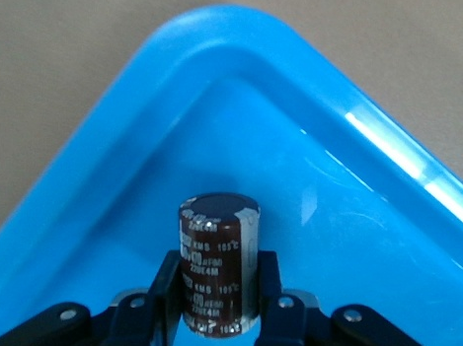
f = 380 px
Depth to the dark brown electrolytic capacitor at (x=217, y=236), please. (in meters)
0.130 m
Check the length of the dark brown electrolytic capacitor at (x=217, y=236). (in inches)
2.0 in
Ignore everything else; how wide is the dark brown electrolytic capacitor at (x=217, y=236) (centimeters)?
2.8 cm
